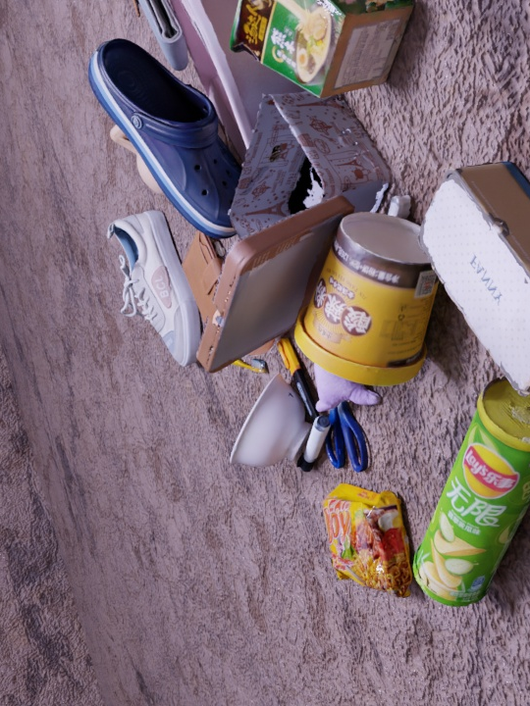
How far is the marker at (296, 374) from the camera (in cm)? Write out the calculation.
Opposite edges: (281, 337), (317, 417)
True span across the line of sight: about 10.0 cm
Span in pixels = sqrt((317 - 281)^2 + (417 - 337)^2) = 88 px
Focal length: about 900 px
Distance from the camera = focal length * true span / span in pixels = 900 * 10.0 / 88 = 102.3 cm
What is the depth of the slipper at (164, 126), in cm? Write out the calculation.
Opposite edges: (102, 44), (234, 234)
True span across the line of sight: about 26.0 cm
Span in pixels = sqrt((234 - 102)^2 + (234 - 44)^2) = 231 px
Distance from the camera = focal length * true span / span in pixels = 900 * 26.0 / 231 = 101.3 cm
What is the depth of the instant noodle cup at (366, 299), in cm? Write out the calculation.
Opposite edges: (365, 212), (365, 385)
True span across the line of sight: about 14.9 cm
Span in pixels = 385 - 212 = 173 px
Distance from the camera = focal length * true span / span in pixels = 900 * 14.9 / 173 = 77.5 cm
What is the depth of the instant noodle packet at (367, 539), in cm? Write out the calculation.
Opposite edges: (358, 486), (377, 590)
True span across the line of sight: about 11.2 cm
Span in pixels = sqrt((377 - 358)^2 + (590 - 486)^2) = 106 px
Distance from the camera = focal length * true span / span in pixels = 900 * 11.2 / 106 = 95.1 cm
